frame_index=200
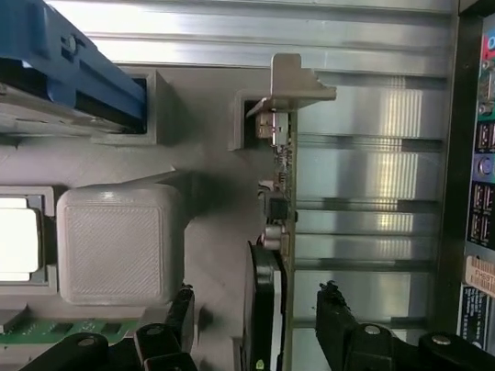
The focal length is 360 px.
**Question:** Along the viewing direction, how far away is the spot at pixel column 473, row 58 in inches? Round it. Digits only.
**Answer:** 8

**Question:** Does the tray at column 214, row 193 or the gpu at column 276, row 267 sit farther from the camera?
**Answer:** tray

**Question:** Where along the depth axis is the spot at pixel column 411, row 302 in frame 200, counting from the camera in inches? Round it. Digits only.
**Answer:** 10

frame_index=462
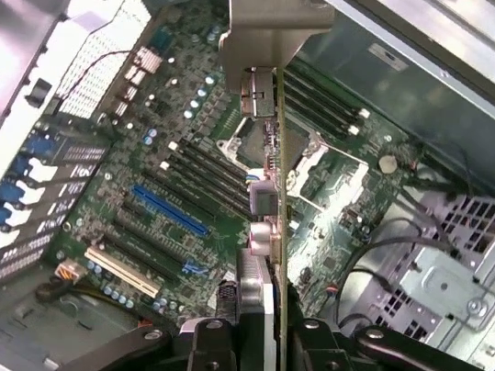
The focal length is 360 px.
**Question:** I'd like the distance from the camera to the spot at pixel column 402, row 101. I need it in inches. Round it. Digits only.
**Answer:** 13

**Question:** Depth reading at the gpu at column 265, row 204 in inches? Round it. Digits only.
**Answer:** 5

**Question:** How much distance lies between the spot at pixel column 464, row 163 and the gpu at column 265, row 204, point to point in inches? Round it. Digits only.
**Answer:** 13

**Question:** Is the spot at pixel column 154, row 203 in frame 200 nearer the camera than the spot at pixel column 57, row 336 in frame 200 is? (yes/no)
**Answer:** Yes

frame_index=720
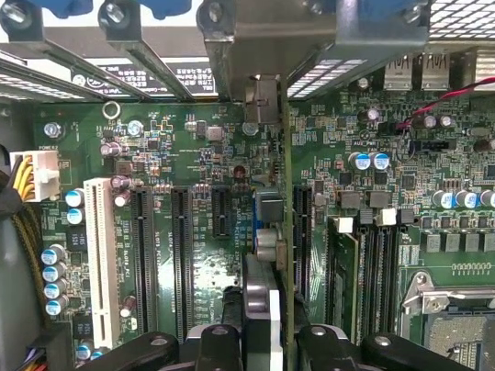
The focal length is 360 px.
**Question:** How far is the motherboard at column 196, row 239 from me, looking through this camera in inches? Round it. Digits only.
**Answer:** 7

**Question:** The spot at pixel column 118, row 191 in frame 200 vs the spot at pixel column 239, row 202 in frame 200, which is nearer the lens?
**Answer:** spot at pixel column 118, row 191 in frame 200

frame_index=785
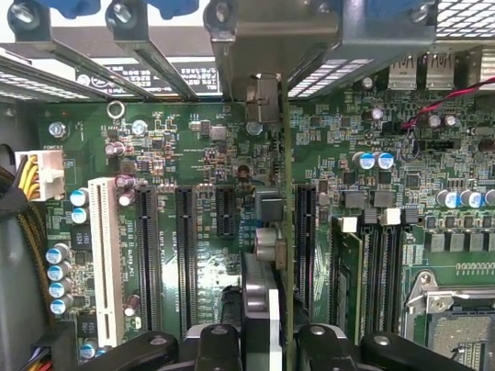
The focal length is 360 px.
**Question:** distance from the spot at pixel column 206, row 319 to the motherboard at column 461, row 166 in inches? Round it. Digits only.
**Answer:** 6

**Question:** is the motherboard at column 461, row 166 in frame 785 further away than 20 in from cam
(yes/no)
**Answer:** No

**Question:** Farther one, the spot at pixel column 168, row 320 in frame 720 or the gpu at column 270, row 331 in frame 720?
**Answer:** spot at pixel column 168, row 320 in frame 720

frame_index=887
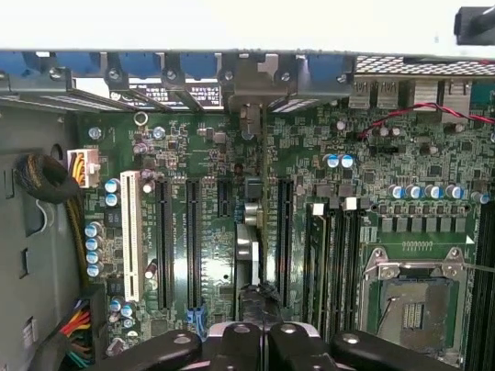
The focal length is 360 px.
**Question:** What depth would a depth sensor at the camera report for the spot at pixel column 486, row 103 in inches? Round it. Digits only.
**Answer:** 10

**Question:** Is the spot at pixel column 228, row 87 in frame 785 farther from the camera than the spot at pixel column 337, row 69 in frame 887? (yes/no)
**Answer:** Yes

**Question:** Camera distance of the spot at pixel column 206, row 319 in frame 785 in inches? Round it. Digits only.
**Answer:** 8

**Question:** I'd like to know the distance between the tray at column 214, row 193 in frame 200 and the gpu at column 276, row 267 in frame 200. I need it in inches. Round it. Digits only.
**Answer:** 3

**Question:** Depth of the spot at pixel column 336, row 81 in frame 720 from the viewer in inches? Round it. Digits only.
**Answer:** 5

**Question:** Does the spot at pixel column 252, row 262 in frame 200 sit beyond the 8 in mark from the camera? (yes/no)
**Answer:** No

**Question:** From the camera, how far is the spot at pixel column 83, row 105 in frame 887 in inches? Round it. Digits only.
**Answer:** 7

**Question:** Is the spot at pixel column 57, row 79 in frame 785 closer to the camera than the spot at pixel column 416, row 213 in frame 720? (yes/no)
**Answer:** Yes

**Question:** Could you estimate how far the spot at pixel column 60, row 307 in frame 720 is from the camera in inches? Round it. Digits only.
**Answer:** 7

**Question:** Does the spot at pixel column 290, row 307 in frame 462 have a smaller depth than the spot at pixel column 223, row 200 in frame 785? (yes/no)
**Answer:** Yes

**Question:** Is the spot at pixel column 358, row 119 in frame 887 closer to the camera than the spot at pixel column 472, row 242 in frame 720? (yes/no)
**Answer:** No

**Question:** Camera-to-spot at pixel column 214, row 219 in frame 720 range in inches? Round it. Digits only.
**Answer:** 7

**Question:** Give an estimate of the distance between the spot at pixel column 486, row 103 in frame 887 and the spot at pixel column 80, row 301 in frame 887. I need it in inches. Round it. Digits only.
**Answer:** 12

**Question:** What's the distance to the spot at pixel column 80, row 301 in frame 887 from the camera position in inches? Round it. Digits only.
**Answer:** 9

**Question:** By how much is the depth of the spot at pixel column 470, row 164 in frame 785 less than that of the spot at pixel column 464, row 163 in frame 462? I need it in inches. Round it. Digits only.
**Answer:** 7

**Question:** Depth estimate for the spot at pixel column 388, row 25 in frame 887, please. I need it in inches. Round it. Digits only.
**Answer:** 4

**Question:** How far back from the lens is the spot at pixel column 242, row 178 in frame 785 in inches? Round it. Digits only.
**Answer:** 7

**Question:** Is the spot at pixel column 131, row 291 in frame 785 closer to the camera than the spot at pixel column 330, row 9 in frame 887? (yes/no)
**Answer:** No

